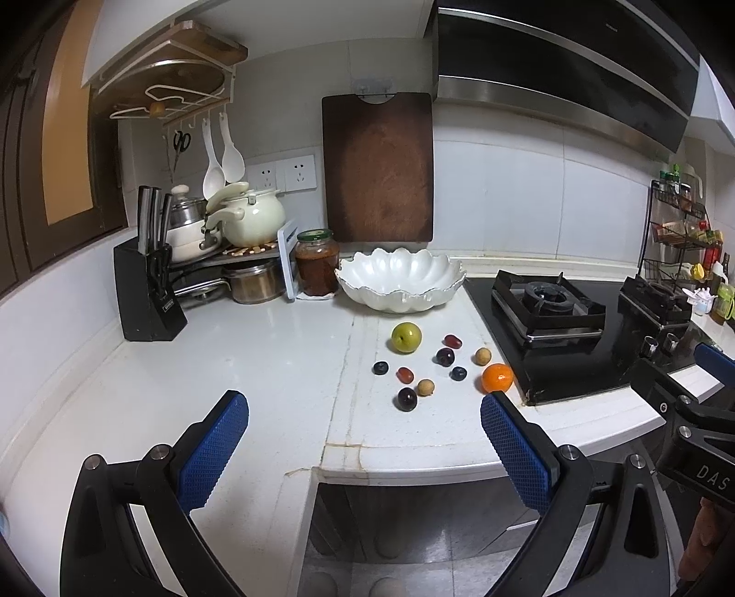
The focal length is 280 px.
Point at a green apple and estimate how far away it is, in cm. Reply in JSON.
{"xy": [407, 334], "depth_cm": 43.1}
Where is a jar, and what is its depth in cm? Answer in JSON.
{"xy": [317, 251], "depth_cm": 60.6}
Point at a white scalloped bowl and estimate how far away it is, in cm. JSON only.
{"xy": [402, 280], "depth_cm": 69.9}
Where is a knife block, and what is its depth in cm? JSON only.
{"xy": [151, 316], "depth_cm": 47.8}
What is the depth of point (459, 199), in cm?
66.7
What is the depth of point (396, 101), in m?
0.535
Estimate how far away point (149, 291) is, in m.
0.457
